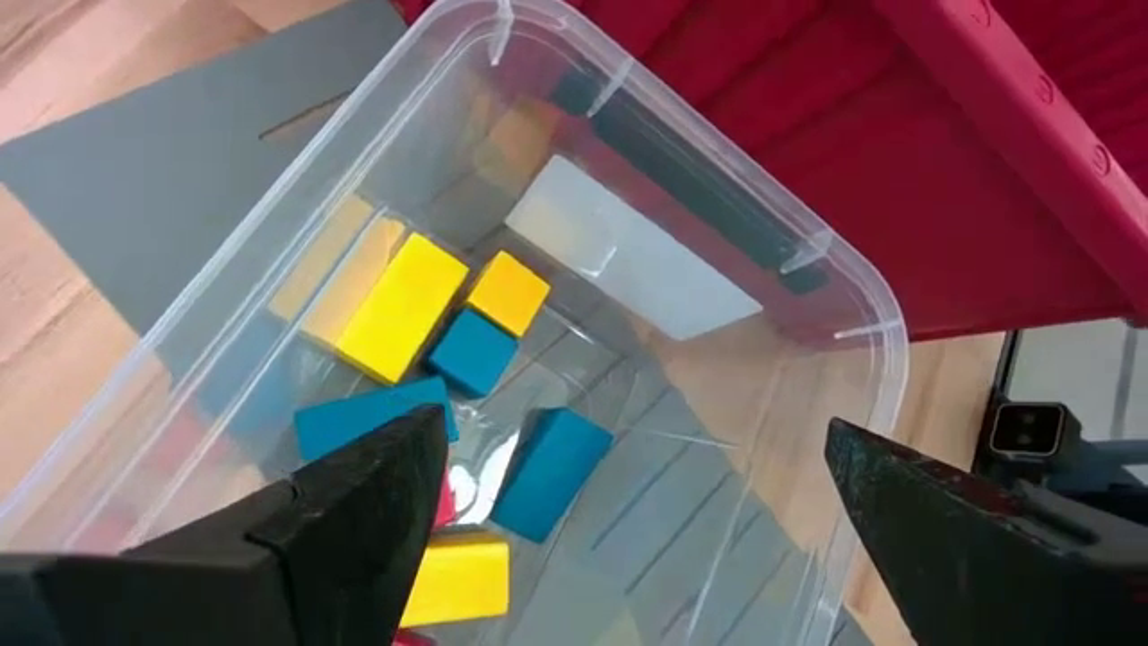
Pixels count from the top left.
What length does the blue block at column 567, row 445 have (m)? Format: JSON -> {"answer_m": 0.07}
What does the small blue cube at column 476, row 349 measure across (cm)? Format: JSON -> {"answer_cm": 3}
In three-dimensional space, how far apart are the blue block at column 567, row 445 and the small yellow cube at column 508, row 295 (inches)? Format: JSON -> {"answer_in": 3}
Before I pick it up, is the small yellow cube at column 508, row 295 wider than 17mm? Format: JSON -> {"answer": true}
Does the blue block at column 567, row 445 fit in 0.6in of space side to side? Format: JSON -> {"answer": false}
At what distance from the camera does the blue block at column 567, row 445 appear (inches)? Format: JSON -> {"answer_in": 12}
